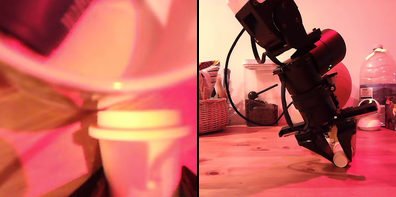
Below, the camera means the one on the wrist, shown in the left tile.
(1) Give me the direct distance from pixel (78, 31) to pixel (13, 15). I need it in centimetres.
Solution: ~3.8 centimetres.
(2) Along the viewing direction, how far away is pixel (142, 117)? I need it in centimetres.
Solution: ~10.2 centimetres.
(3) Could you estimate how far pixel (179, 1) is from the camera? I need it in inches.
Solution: ~4.8 inches.
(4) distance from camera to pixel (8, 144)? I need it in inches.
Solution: ~5.2 inches.
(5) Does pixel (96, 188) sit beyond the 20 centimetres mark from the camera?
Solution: No.
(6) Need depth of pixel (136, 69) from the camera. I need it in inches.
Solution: ~5.5 inches.
